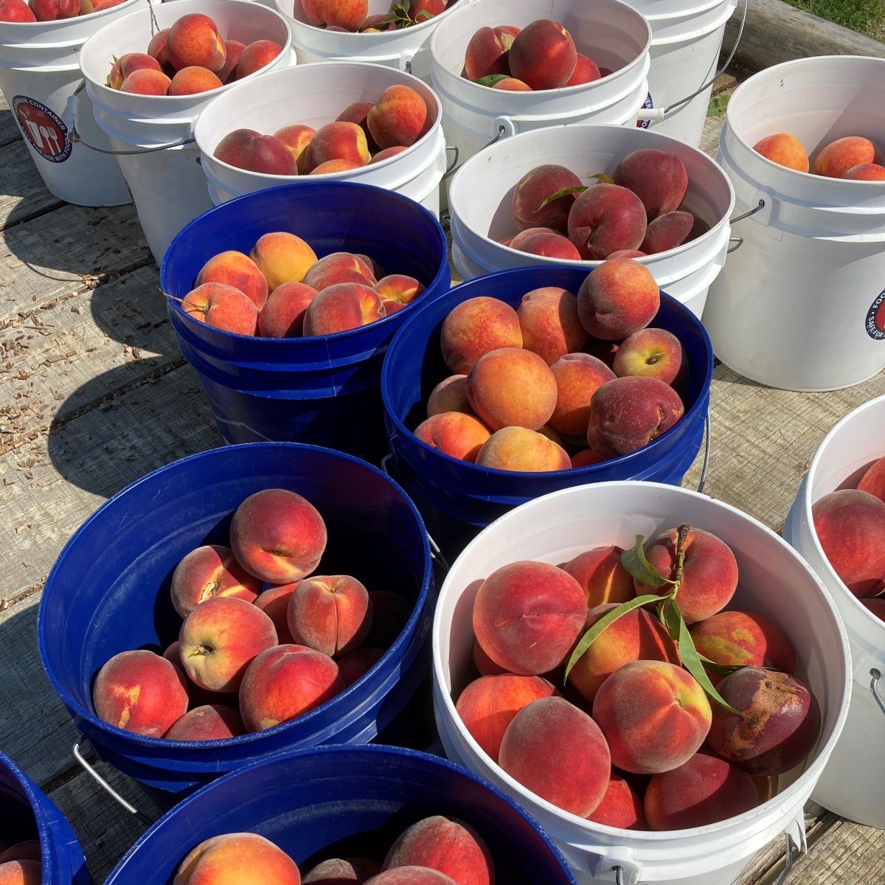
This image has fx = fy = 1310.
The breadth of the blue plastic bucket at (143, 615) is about 12.5 inches.
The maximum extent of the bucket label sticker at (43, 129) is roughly 4.3 inches.
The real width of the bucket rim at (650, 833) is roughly 10.8 inches.
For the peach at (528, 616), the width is 3.1 inches.
